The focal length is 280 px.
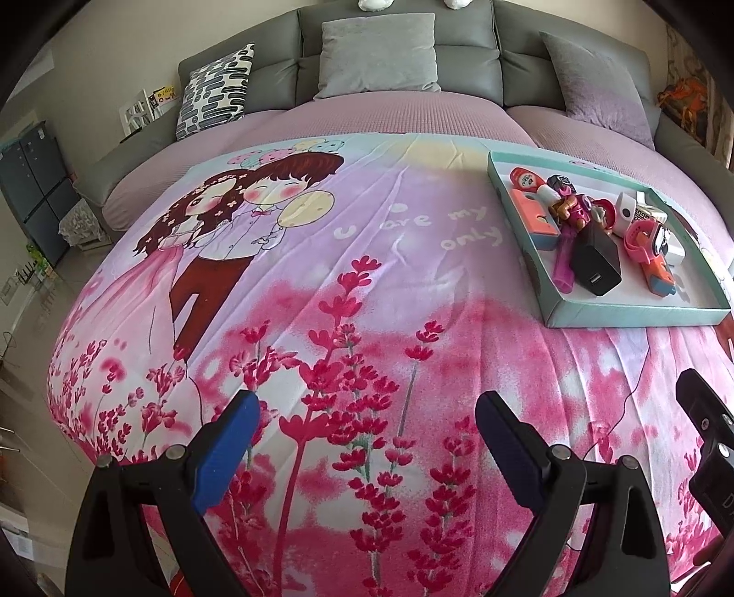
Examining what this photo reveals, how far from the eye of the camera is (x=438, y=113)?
0.485 m

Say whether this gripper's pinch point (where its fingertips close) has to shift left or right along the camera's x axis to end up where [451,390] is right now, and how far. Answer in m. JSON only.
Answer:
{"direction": "right", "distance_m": 0.049}

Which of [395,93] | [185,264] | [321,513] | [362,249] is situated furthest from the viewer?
[395,93]

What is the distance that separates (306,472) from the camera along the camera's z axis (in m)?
0.130

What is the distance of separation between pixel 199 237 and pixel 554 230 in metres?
0.375

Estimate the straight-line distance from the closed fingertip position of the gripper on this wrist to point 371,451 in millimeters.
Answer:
36

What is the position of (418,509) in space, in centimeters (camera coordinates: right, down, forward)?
(2.5, 9.4, 11.2)

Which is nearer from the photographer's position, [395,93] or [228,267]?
[228,267]

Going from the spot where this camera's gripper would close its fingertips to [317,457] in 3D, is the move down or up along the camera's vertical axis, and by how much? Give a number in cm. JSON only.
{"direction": "down", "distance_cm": 4.0}

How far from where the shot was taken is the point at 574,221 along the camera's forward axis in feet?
0.653

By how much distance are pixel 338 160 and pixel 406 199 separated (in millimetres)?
143

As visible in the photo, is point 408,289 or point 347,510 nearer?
point 347,510

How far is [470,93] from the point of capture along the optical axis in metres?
0.695

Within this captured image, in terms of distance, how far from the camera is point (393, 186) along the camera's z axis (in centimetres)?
29.0

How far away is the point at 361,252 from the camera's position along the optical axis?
0.231 m

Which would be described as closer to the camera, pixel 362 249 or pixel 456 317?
pixel 456 317

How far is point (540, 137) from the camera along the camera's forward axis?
0.463m

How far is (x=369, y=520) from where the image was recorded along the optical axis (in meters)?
0.112

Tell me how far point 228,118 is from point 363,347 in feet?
3.726

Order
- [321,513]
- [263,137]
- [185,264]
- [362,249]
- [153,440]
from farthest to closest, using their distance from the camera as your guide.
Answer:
[263,137] → [185,264] → [362,249] → [153,440] → [321,513]

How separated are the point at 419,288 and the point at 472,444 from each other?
0.377 feet

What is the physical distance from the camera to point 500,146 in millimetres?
346

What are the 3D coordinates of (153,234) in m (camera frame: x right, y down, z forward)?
(-0.313, -0.121, 0.317)

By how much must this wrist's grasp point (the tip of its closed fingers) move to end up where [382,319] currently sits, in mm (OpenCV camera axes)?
(12, -32, 58)

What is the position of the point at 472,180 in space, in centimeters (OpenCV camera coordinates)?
(12.5, -15.8, 28.6)

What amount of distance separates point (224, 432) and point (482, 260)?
21.2 cm

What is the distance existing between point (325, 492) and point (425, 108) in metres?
0.707
